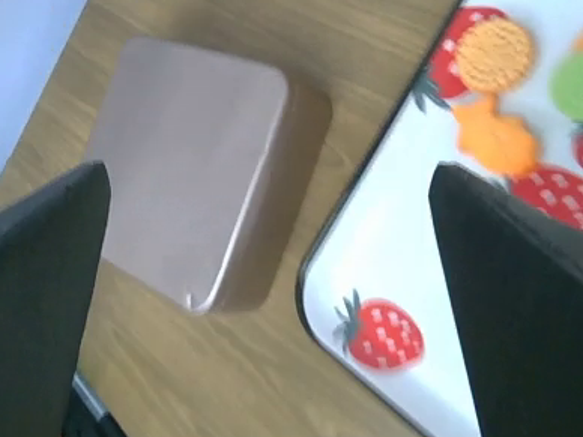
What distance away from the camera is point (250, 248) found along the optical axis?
17.02 inches

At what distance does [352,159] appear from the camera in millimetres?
455

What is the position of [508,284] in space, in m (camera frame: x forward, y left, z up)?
(0.105, -0.038, -0.011)

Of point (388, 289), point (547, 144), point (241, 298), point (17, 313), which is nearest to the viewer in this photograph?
point (17, 313)

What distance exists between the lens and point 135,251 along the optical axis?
1.514 feet

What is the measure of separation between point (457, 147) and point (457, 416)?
170mm

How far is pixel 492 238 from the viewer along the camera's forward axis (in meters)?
0.111

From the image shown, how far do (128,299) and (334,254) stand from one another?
0.711 feet

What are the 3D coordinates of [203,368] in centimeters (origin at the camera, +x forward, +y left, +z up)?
(47.9, 7.1, -12.0)

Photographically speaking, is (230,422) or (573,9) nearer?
(573,9)

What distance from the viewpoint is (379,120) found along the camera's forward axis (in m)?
0.452

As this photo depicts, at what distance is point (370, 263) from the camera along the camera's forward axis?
1.366ft

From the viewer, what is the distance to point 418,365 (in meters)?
0.387

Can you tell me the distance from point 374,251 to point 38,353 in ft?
1.080

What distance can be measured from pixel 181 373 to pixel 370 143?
241 mm

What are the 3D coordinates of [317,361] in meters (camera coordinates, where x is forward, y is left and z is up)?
(0.428, -0.018, -0.101)

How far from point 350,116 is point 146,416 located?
30.1cm

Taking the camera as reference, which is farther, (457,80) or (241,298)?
(241,298)

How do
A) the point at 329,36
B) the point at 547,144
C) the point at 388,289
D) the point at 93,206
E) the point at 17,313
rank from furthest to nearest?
the point at 329,36 → the point at 388,289 → the point at 547,144 → the point at 93,206 → the point at 17,313

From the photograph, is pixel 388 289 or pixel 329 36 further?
pixel 329 36

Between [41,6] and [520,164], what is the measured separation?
21.06 inches

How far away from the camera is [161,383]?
0.498 metres

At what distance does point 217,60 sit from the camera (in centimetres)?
46.0
